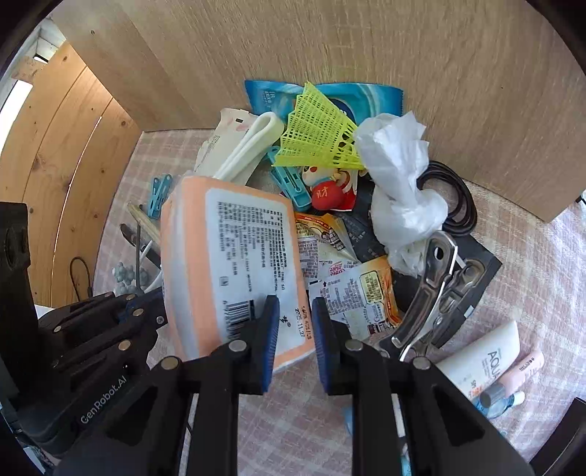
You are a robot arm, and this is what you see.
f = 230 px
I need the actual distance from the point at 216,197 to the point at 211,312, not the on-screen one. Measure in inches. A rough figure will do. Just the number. 2
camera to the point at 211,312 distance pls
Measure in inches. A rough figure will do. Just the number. 4
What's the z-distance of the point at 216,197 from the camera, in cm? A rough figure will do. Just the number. 10
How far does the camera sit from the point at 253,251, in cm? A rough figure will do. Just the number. 11
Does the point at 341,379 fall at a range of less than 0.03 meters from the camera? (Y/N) N
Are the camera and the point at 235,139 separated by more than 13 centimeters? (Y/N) Y
